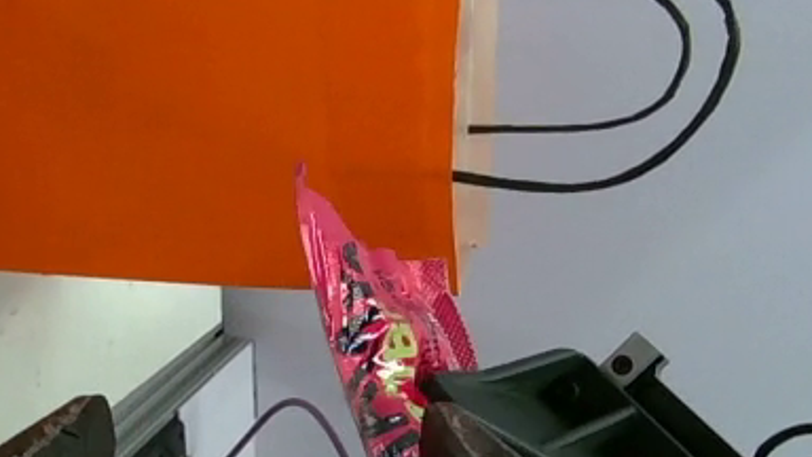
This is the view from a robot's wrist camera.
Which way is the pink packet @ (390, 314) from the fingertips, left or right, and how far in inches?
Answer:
right by 1.1
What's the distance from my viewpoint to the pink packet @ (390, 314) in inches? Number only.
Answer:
7.3
